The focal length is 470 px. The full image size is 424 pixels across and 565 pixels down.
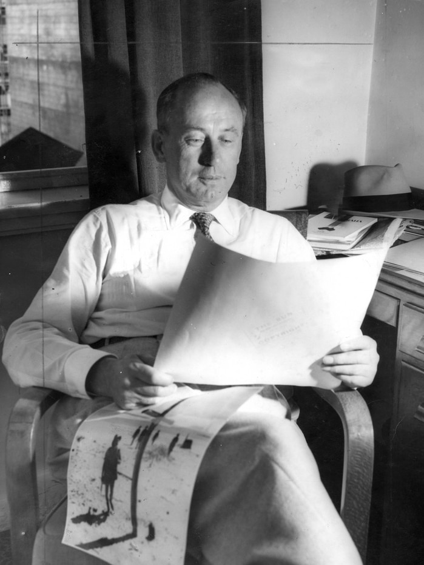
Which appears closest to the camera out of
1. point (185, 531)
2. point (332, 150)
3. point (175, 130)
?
point (185, 531)

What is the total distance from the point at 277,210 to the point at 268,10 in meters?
0.42

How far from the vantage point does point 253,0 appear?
3.12 feet

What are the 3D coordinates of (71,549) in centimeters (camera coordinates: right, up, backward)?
(-25, -47, -84)

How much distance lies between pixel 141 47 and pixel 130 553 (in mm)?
921

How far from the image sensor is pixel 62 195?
1011mm

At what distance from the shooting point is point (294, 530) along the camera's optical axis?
0.70 meters

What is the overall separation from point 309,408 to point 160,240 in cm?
48

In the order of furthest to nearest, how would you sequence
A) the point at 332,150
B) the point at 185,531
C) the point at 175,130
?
1. the point at 332,150
2. the point at 175,130
3. the point at 185,531

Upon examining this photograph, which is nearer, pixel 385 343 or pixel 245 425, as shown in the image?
pixel 245 425

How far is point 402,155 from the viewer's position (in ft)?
3.92

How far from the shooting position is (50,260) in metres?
1.00

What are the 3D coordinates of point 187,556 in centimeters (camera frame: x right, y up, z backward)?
(-4, -46, -80)

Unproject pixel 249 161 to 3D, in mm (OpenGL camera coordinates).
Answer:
(81, 266, -1036)

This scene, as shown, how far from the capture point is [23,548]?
0.90 meters

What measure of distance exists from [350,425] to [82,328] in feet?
1.87

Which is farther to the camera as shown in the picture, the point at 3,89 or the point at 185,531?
the point at 3,89

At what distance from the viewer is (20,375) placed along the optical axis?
3.05 ft

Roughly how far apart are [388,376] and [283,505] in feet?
2.08

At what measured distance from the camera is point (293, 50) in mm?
1014

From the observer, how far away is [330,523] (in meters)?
0.73

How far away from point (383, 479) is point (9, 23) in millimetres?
1305
